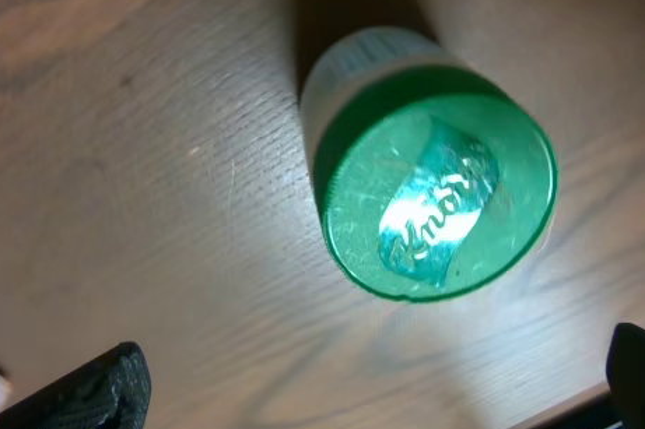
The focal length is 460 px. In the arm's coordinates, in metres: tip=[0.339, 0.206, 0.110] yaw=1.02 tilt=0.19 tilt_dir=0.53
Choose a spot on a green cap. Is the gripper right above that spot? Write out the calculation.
Green cap: pixel (435, 169)
Spot straight below the gripper: (345, 263)
Offset right in the image ≈ 0.025 m
Offset up in the image ≈ 0.026 m
Image right, in the arm's axes = (cos(yaw), sin(yaw)) = (cos(1.02), sin(1.02)) = (0.523, 0.852)
Image up, in the arm's axes = (-sin(yaw), cos(yaw)) = (-0.852, 0.523)
Move = offset right · image right + offset up · image up = 0.025 · (0.523, 0.852) + 0.026 · (-0.852, 0.523) = (-0.009, 0.035) m
Goal = tip + move = (0.339, 0.206) + (-0.009, 0.035) = (0.330, 0.241) m
Distance to move = √((-0.009)² + 0.035²) = 0.036 m
Lined up (within 0.02 m)? 0.036 ≥ 0.02, so no
